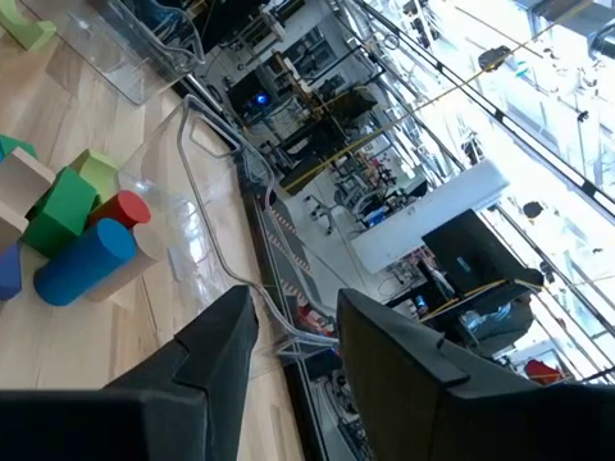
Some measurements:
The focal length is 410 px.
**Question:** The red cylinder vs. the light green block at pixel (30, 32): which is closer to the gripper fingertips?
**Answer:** The red cylinder.

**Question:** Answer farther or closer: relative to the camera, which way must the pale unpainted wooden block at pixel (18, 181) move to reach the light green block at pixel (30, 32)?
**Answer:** Farther.

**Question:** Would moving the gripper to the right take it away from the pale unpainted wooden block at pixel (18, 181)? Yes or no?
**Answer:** Yes.

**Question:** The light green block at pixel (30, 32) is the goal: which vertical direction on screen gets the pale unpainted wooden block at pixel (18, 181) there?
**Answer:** Up.

